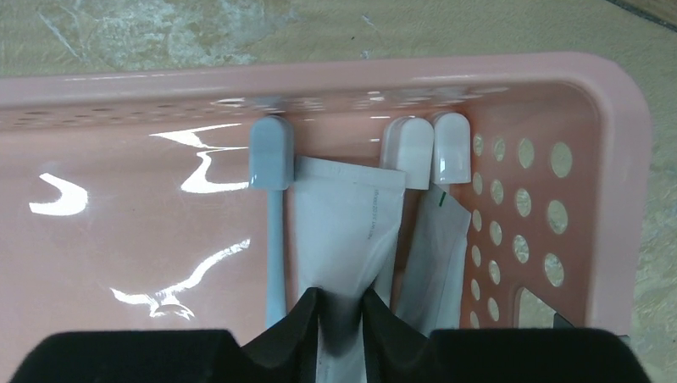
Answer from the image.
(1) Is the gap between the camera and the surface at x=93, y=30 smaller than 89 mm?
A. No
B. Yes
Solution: A
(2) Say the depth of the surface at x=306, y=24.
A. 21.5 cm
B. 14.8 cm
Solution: B
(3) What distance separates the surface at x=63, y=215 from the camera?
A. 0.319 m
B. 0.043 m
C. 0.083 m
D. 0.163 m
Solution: D
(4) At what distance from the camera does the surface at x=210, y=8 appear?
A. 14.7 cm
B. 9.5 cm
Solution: A
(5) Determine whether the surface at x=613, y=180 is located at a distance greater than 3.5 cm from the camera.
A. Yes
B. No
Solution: A
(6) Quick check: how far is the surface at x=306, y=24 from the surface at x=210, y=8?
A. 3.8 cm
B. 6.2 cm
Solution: A
